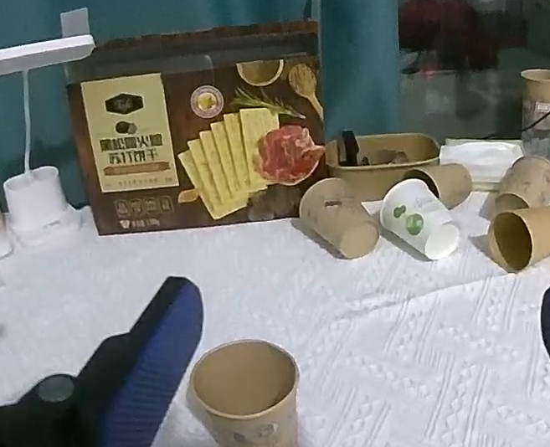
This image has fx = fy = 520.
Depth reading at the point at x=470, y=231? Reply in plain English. The camera sees the point at x=470, y=231 at a depth of 61.5 centimeters.
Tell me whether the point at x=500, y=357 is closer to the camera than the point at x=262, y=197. Yep
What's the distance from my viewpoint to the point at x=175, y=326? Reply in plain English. The range from the camera to the point at x=175, y=326 is 10.7 centimeters.
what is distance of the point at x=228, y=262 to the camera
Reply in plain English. The point at x=228, y=262 lies at roughly 62.5 centimeters from the camera.
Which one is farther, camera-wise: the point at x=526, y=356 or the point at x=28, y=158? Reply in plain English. Seen from the camera, of the point at x=526, y=356 and the point at x=28, y=158 the further one is the point at x=28, y=158.
